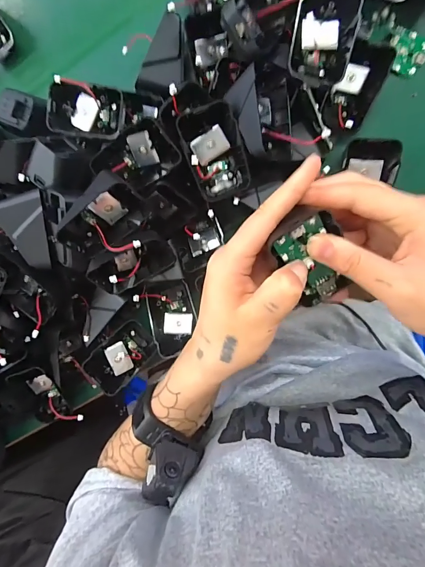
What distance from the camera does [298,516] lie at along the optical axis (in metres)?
0.20

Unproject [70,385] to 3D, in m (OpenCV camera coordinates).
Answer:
(-0.150, 0.105, 0.368)

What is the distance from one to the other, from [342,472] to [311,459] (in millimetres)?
20

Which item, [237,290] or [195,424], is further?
[195,424]

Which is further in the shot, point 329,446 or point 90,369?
point 90,369

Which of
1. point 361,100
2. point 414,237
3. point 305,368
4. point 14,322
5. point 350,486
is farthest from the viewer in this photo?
point 305,368

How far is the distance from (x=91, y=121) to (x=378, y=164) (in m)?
0.26

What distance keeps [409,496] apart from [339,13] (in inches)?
12.83

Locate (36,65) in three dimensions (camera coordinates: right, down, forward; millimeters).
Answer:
(-186, -230, 344)

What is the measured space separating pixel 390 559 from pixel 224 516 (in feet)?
0.28

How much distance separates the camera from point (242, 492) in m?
0.22

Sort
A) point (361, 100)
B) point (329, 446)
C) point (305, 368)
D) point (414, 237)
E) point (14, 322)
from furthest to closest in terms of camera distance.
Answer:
point (305, 368)
point (14, 322)
point (361, 100)
point (329, 446)
point (414, 237)

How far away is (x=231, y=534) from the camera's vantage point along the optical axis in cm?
19.8

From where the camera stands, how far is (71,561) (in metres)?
0.24

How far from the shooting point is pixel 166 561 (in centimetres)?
20.1

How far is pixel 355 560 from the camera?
0.18 m

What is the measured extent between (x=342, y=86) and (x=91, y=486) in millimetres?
419

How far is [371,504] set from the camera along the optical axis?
0.691 feet

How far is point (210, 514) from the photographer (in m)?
0.21

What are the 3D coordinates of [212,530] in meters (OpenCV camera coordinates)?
(-0.001, 0.137, 0.205)

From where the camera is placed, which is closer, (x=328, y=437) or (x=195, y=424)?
(x=328, y=437)

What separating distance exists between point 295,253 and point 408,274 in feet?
0.21

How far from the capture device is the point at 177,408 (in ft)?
0.90
